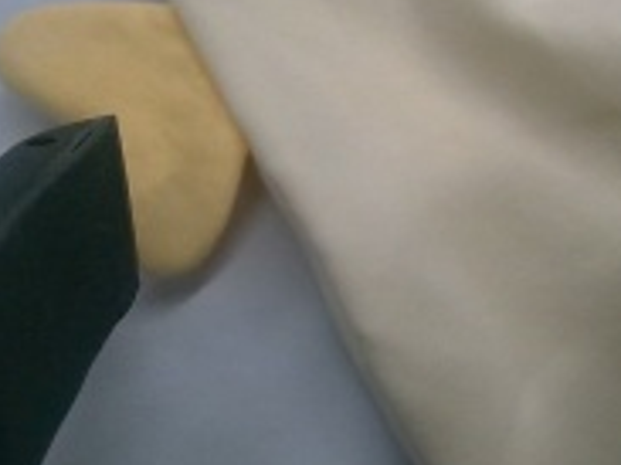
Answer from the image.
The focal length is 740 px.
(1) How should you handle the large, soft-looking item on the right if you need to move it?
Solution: Pinch it gently by its edge and lift slowly so it doesn't drag anything along with it.
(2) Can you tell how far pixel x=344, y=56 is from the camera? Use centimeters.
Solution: The estimated depth of pixel x=344, y=56 from the camera is 11.5 cm.
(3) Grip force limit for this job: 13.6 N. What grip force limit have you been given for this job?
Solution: 13.6 N
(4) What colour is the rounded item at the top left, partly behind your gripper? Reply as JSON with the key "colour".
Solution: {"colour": "yellow"}
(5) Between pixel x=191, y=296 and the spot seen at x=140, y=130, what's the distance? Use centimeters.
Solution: In the real scene, pixel x=191, y=296 and the spot seen at x=140, y=130 are separated by 2.7 cm, point to point.
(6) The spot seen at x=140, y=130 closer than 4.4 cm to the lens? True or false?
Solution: false
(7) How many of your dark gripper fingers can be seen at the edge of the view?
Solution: Just one
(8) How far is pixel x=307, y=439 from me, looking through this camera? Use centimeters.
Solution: From the lens, pixel x=307, y=439 is about 11.2 cm away.
